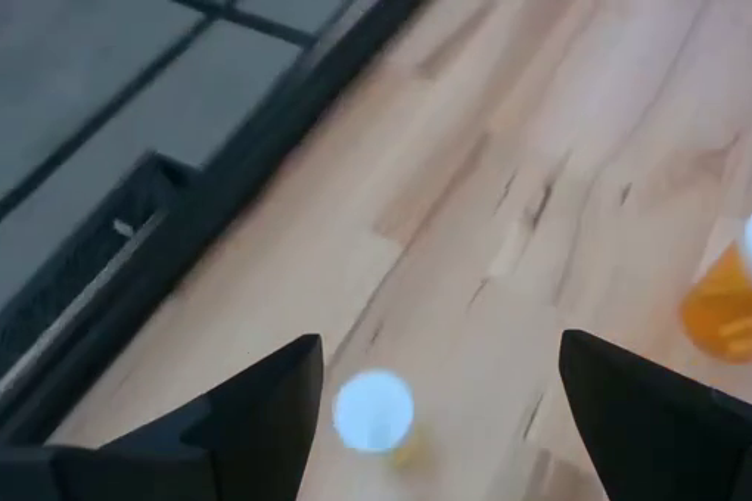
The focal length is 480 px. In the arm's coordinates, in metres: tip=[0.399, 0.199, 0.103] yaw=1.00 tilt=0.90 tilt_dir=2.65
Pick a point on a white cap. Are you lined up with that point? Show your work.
White cap: pixel (372, 407)
Spot straight below the gripper: (448, 448)
Offset right in the image: about -0.024 m
Offset up in the image: about 0.002 m
Image right, in the arm's axes = (cos(yaw), sin(yaw)) = (cos(1.00), sin(1.00)) = (0.540, 0.841)
Image up, in the arm's axes = (-sin(yaw), cos(yaw)) = (-0.841, 0.540)
Move = offset right * image right + offset up * image up = -0.024 * (0.540, 0.841) + 0.002 * (-0.841, 0.540) = (-0.015, -0.019) m
Target = tip + move = (0.399, 0.199) + (-0.015, -0.019) = (0.384, 0.180) m
Distance to move = sqrt((-0.015)^2 + (-0.019)^2) = 0.024 m
Lined up (within 0.02 m)? 0.024 >= 0.02, so no
